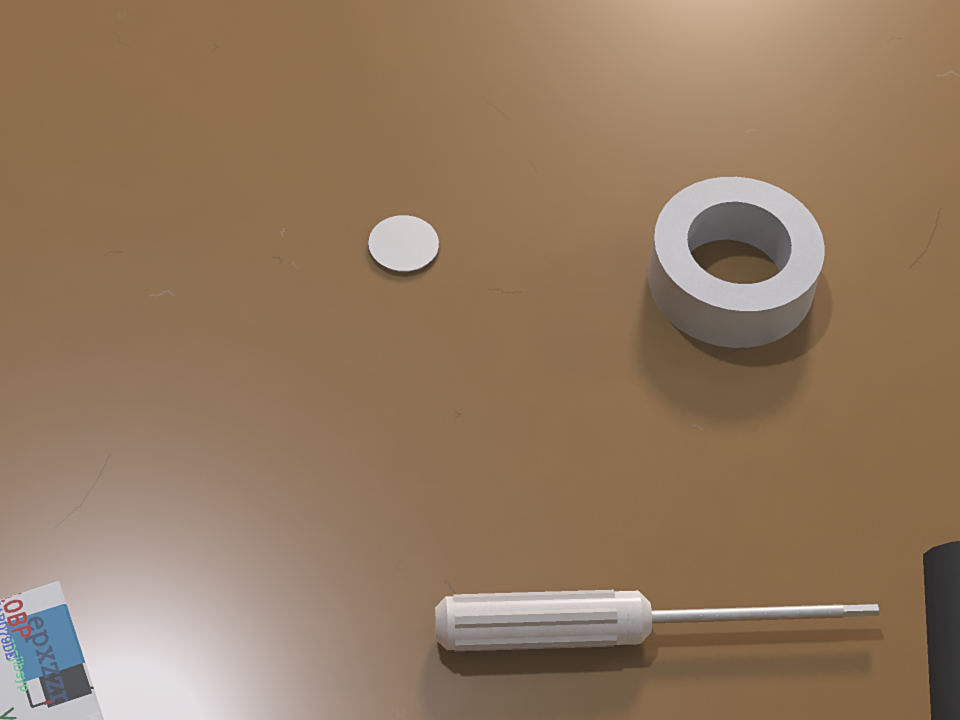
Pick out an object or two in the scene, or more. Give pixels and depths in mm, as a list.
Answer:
- coin (403, 244): 650 mm
- screwdriver (586, 618): 563 mm

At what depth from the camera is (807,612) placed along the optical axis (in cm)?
57.3

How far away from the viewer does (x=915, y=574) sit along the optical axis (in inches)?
23.30

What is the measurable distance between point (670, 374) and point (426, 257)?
0.09 meters

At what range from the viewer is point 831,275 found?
652 millimetres

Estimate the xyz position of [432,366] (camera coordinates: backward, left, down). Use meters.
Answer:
(-0.626, 0.014, 0.002)

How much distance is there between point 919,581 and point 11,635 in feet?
0.83

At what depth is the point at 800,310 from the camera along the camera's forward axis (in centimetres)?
63.2

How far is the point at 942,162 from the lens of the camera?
68.1cm

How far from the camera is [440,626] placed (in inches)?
22.15

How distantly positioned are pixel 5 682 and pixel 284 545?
0.09 m

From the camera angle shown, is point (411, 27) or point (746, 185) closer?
point (746, 185)

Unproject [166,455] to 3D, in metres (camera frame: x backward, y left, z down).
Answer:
(-0.605, 0.091, 0.028)

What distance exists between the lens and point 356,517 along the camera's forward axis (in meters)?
0.59

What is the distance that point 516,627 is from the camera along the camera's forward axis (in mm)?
562

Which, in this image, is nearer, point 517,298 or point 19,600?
point 19,600

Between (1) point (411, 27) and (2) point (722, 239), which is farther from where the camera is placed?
(1) point (411, 27)
